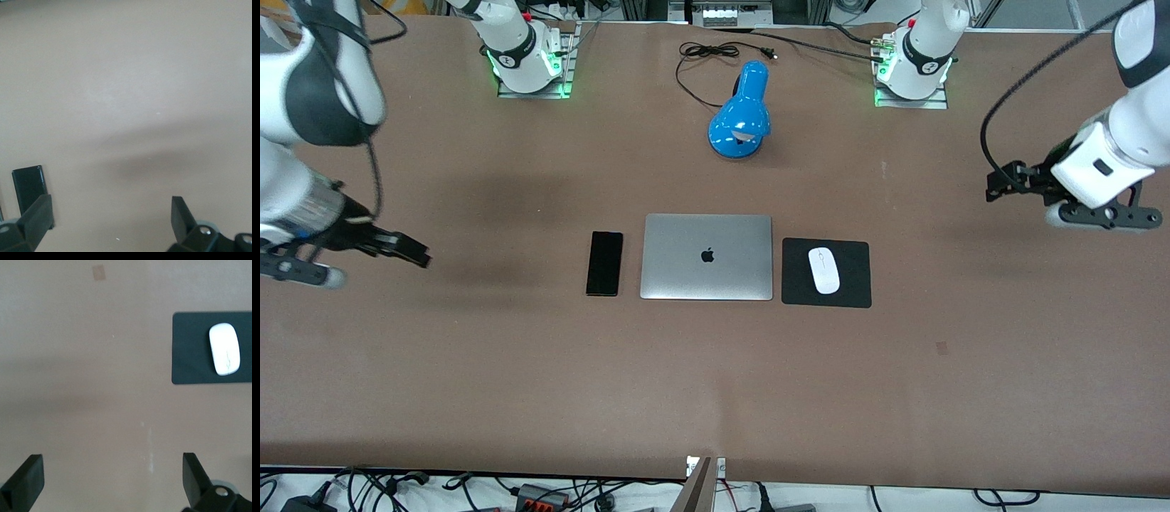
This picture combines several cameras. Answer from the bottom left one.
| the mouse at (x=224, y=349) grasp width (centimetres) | 6 |
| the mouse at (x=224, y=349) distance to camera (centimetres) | 52 |
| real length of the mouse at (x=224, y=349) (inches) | 5 |
